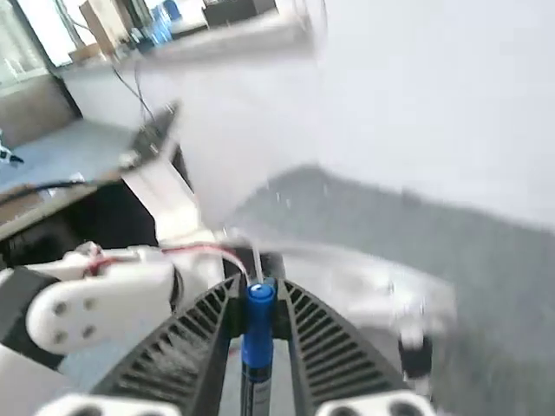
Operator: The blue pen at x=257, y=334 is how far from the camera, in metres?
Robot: 0.125
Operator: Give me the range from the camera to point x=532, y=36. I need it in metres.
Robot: 0.425
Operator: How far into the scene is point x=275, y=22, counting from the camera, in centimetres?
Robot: 67.4
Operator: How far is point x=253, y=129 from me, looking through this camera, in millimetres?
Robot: 918
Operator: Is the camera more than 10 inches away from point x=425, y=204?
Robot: yes
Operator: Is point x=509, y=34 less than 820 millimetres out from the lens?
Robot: yes
